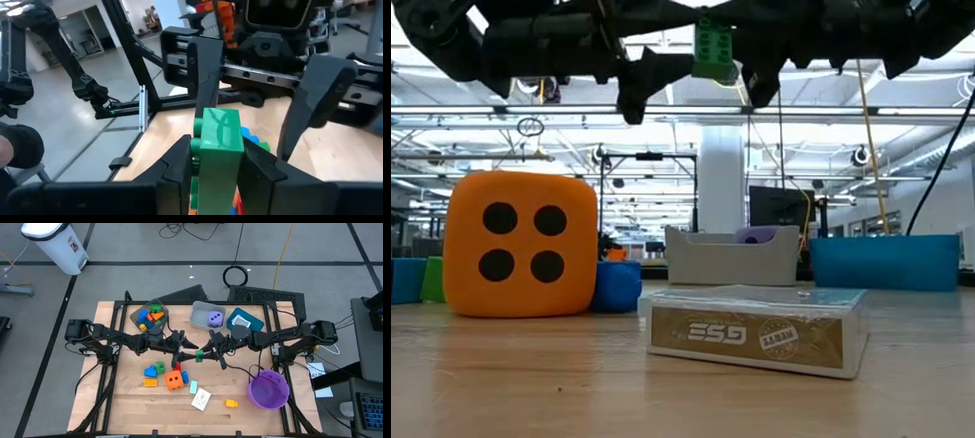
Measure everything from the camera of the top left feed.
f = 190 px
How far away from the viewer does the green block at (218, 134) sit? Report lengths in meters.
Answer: approximately 0.09 meters
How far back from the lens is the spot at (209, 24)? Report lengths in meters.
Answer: approximately 2.44 meters
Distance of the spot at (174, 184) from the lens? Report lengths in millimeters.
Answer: approximately 55 millimeters
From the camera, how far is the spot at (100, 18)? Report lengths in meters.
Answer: approximately 5.11 meters
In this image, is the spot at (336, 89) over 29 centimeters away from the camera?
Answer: no
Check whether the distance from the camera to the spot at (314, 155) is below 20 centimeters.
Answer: no
